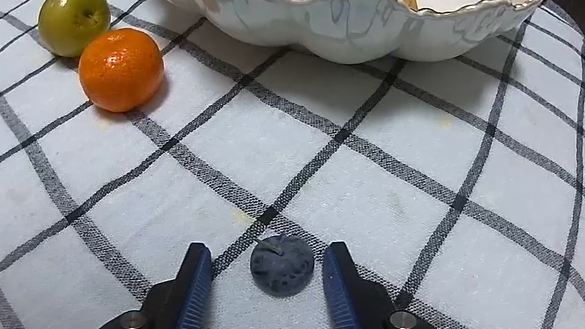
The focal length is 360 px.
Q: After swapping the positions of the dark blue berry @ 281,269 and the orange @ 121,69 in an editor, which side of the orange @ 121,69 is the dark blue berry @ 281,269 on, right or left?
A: left
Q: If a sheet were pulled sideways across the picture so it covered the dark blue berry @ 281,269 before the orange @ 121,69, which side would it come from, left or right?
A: right
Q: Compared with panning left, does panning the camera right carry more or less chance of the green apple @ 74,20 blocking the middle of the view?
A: less
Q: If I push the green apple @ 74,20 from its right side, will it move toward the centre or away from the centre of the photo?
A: away from the centre
